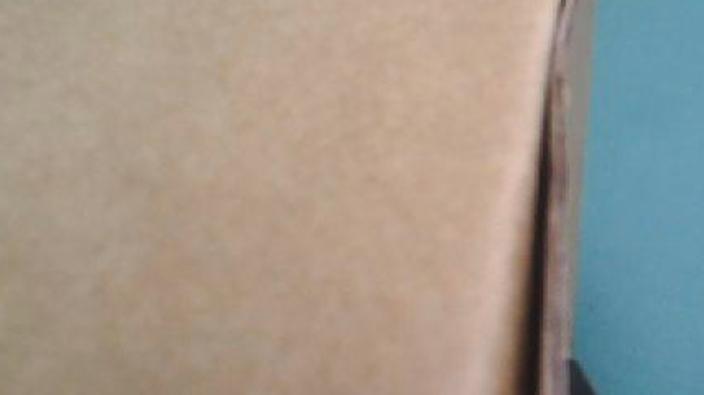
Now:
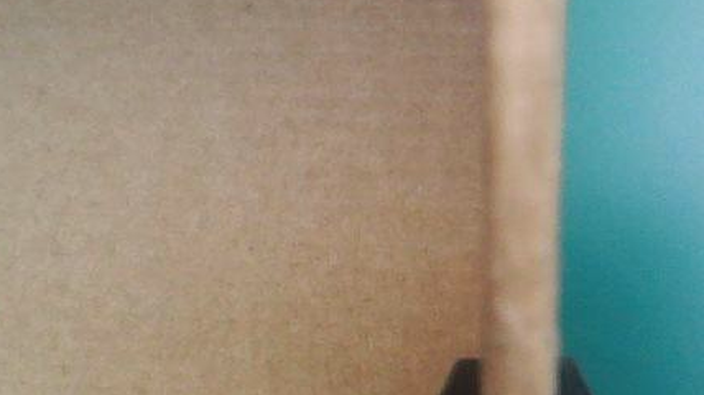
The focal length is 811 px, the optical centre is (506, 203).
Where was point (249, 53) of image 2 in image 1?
out of view
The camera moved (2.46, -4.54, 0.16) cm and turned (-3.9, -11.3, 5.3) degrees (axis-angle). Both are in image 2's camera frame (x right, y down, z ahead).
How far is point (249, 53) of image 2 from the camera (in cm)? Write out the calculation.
Same point in image 1: out of view, so can't triangulate
Depth by eye ≈ 15.2 cm
